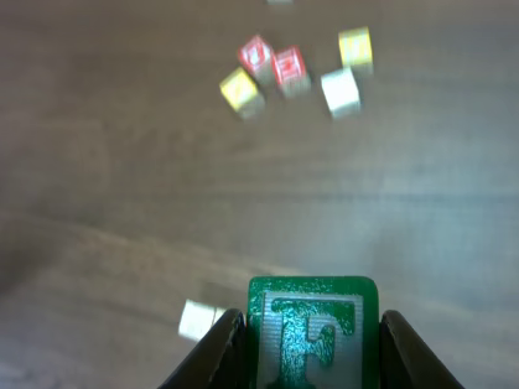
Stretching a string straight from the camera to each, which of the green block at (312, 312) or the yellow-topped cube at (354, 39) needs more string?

The yellow-topped cube

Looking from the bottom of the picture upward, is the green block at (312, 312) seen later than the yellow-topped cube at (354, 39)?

No

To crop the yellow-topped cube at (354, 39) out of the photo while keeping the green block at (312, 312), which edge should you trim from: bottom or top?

Top

